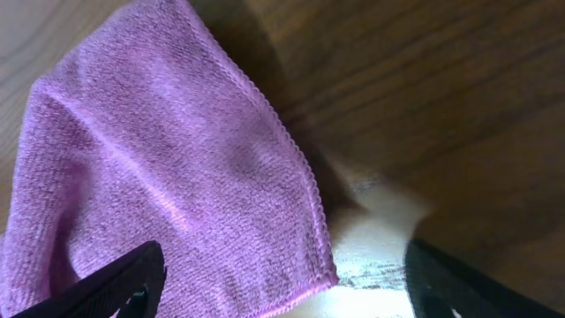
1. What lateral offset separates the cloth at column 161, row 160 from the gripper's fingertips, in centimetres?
Left by 5.1cm
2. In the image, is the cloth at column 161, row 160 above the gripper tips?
Yes
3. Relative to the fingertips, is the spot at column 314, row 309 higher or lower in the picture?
Lower
